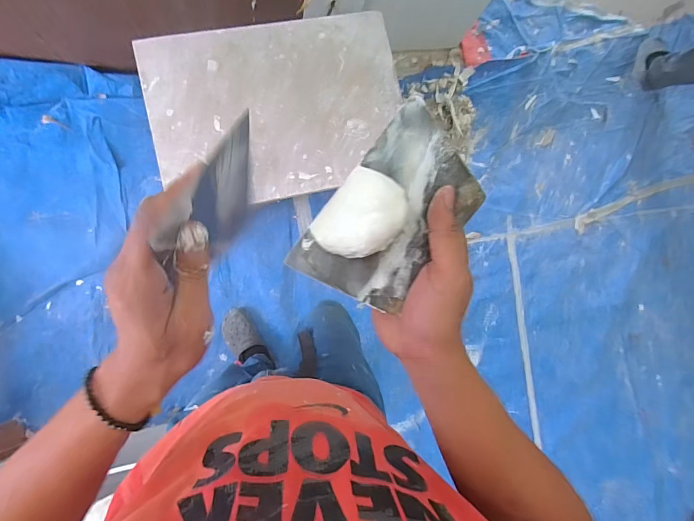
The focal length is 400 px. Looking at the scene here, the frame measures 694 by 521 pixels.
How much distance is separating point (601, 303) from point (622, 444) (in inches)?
21.95

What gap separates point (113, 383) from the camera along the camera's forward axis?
280 mm

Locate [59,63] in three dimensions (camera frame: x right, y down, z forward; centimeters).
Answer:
(-91.0, -62.1, 121.2)

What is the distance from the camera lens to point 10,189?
4.160ft

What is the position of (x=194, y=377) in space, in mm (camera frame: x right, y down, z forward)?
(-516, 393, 1316)

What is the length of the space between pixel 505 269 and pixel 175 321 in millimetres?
1498

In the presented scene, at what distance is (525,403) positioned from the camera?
1.538 m

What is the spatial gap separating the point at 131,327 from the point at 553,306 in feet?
5.378

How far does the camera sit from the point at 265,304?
1398mm

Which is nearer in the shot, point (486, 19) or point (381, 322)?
point (381, 322)

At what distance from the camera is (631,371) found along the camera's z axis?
1615 millimetres

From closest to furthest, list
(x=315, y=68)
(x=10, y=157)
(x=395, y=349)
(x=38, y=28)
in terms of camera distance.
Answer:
(x=395, y=349), (x=315, y=68), (x=38, y=28), (x=10, y=157)

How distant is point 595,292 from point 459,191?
159.2 cm

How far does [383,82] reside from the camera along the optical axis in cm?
98.9

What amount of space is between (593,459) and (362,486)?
1.712m

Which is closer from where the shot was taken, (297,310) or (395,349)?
(395,349)

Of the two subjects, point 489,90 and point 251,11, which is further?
point 489,90

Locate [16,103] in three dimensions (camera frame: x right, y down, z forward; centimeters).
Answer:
(-106.3, -50.5, 122.5)

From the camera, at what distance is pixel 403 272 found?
30.2cm

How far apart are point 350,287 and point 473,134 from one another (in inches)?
56.57

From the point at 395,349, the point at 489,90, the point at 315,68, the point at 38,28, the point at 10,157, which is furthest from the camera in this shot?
the point at 489,90

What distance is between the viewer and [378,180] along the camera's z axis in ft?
0.889

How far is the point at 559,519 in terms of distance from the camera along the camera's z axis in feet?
1.091
